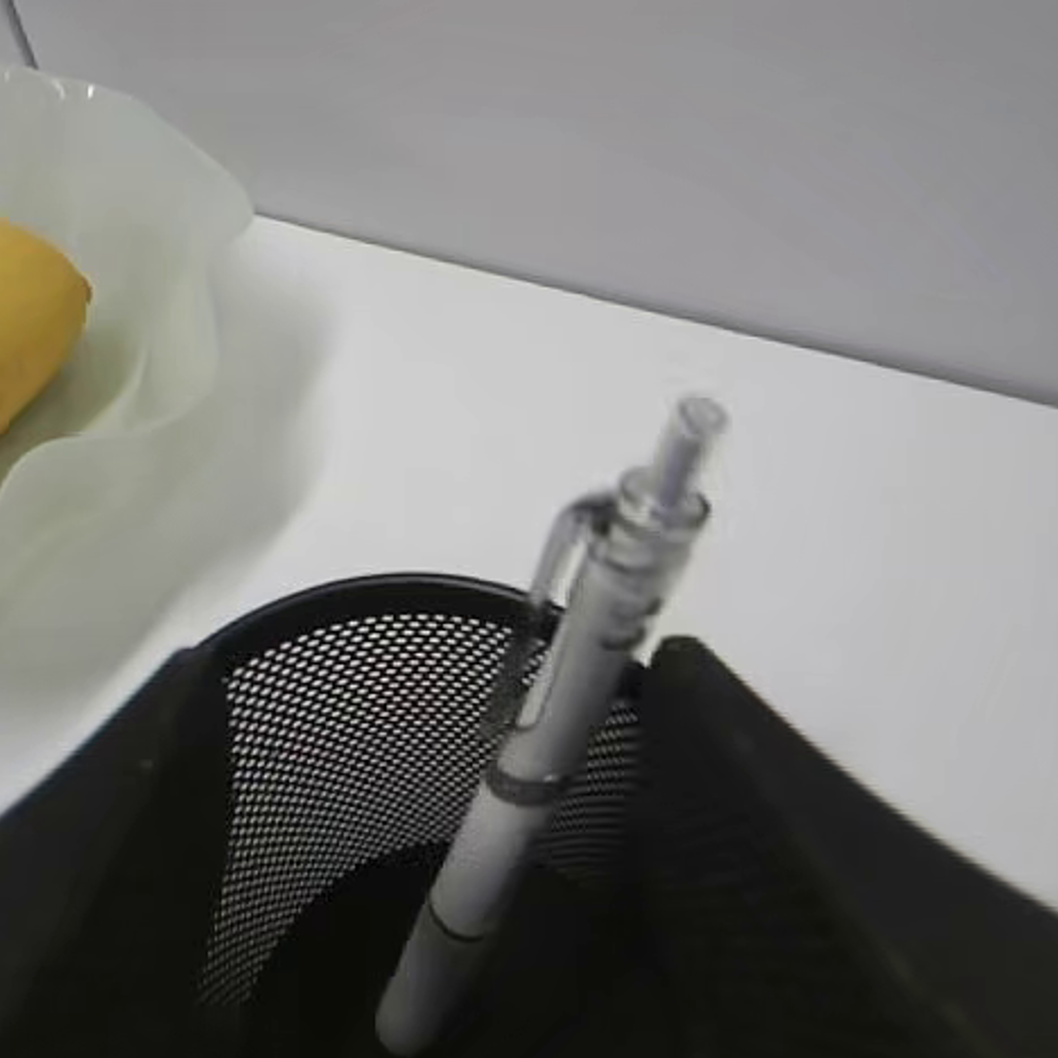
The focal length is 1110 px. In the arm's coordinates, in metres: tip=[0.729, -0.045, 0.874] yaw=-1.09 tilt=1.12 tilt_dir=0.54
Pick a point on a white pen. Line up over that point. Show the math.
White pen: pixel (561, 749)
Where the gripper would land: (459, 834)
Error right in the image ≈ 0.013 m
Error up in the image ≈ 0.002 m
Image right, in the arm's axes = (cos(yaw), sin(yaw)) = (cos(-1.09), sin(-1.09)) = (0.462, -0.887)
Image up, in the arm's axes = (-sin(yaw), cos(yaw)) = (0.887, 0.462)
Move = error right · image right + error up · image up = 0.013 · (0.462, -0.887) + 0.002 · (0.887, 0.462) = (0.008, -0.011) m
Goal = tip + move = (0.729, -0.045) + (0.008, -0.011) = (0.737, -0.056) m
Distance to move = √(0.008² + (-0.011)²) = 0.014 m
Lined up already (within 0.02 m)? 0.014 < 0.02, so yes
